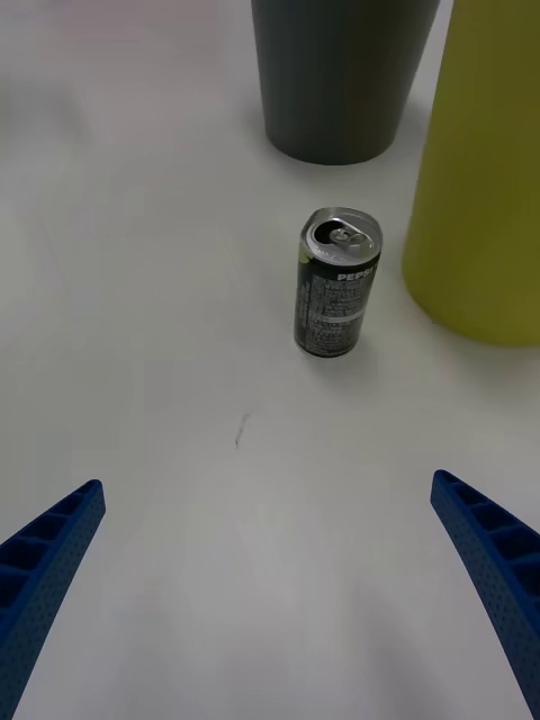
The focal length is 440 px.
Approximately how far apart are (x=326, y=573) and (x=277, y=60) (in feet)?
1.455

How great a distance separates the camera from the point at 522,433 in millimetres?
309

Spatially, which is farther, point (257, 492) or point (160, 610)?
point (257, 492)

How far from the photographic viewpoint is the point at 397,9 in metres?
0.362

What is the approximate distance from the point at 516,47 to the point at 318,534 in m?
0.273

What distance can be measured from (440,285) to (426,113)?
1.084 ft

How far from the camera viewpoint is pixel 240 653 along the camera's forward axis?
233 mm

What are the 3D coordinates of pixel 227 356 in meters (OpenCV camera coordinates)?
(-0.029, -0.006, 0.342)

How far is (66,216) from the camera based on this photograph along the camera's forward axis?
425 mm

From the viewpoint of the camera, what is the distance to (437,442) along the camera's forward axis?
306mm

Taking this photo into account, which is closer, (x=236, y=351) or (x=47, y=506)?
(x=47, y=506)

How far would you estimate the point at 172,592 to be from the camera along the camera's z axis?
9.79 inches

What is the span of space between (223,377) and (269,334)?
54 mm

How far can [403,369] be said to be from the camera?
0.339 m

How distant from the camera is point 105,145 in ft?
1.630

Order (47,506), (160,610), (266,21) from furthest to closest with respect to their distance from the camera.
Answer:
1. (266,21)
2. (47,506)
3. (160,610)

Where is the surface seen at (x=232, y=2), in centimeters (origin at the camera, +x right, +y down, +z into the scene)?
(-5.5, -60.5, 73.2)

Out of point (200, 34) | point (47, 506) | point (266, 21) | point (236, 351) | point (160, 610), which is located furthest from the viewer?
point (200, 34)

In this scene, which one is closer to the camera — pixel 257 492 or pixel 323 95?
pixel 257 492

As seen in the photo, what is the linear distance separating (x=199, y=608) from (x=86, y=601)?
6.4cm

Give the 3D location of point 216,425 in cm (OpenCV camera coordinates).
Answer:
(-3.4, 4.3, 30.8)

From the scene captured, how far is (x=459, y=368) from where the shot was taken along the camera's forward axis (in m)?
0.340

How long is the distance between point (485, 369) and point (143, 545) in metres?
0.275
